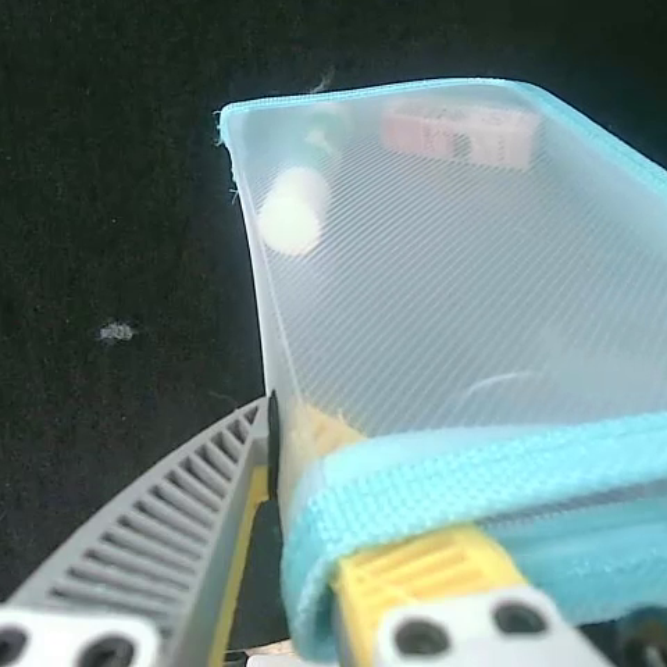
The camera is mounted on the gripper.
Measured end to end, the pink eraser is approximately 6.0 cm.
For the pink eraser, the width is 2.1 cm.
